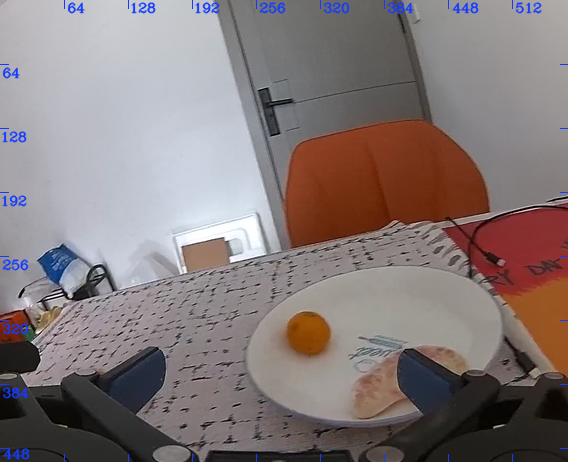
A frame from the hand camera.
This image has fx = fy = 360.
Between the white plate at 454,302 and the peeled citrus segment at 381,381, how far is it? around 0.4 ft
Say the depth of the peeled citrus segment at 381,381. around 0.8 ft
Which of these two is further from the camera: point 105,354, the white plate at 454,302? point 105,354
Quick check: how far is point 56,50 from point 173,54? around 2.4 ft
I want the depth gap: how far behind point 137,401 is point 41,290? around 5.5 ft
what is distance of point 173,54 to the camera around 5.3 ft
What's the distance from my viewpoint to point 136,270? around 5.6 ft
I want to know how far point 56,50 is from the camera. around 5.2 ft
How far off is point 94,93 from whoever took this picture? around 5.4 ft
